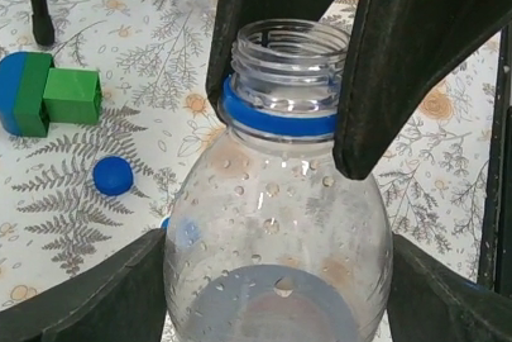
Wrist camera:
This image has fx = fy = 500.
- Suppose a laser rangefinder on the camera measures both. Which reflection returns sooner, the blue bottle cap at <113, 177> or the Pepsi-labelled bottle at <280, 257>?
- The Pepsi-labelled bottle
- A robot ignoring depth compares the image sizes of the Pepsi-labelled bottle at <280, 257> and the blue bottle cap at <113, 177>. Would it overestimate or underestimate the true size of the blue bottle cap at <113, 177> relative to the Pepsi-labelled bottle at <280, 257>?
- Underestimate
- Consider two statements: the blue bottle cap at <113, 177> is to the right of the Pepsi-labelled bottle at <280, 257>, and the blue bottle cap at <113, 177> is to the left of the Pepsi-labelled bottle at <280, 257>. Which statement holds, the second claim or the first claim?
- The second claim
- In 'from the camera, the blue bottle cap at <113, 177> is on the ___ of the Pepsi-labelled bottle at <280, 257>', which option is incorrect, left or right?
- Right
